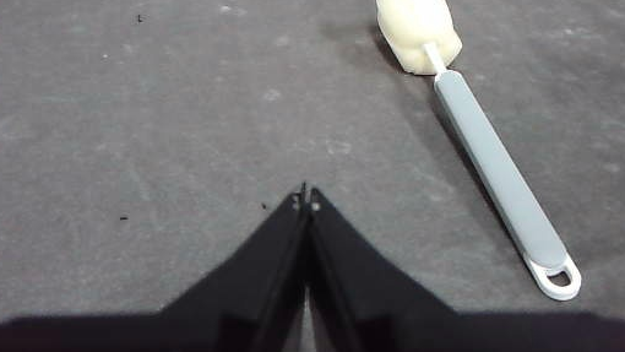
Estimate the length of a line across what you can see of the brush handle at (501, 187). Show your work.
Physical size ~ 1.9 cm
Opposite edges: (489, 194), (521, 177)
Apparent size = sqrt((521 - 489)**2 + (194 - 177)**2) = 36 px
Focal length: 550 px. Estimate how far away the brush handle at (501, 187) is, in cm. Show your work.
Depth = focal length * physical size / apparent size = 550 * 1.9 / 36 = 29.0 cm
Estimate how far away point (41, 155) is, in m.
0.33
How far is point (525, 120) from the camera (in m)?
0.37
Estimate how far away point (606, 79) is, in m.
0.42
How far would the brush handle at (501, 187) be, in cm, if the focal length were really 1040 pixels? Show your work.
Depth = focal length * physical size / apparent size = 1040 * 1.9 / 36 = 54.9 cm
